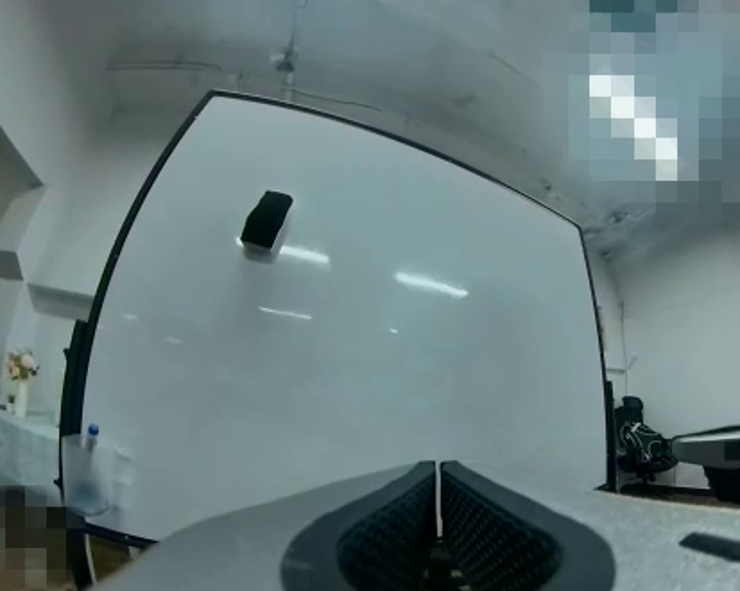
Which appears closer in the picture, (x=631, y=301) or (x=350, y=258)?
(x=350, y=258)

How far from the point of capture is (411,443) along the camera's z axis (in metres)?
0.455

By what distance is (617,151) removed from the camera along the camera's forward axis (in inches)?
74.61

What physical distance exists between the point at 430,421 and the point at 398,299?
25.3cm

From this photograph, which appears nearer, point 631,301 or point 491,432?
point 491,432

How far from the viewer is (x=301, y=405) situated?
43.2cm

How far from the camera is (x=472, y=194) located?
0.729 meters

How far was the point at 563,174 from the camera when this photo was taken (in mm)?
2380

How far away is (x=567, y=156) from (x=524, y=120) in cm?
64.4

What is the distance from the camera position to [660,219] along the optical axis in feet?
7.250

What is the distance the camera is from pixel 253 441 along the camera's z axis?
39.3 cm

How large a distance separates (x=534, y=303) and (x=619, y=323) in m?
3.495

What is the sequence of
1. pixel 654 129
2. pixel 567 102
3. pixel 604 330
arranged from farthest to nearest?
pixel 604 330 → pixel 567 102 → pixel 654 129

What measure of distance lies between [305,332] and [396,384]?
191 mm

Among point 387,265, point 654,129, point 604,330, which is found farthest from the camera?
point 604,330

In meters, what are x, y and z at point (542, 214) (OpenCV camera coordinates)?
(0.570, -0.299, 0.795)

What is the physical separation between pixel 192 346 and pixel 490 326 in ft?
1.964

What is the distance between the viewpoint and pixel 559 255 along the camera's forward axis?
74.4cm

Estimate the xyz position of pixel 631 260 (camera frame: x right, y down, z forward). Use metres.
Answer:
(3.534, -0.623, 2.666)

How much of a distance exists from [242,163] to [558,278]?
88.4 cm

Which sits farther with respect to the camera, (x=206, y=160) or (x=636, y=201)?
(x=636, y=201)

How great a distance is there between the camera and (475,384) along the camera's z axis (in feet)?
1.737

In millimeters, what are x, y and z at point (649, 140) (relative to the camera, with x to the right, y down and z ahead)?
(2004, -1310, 1258)
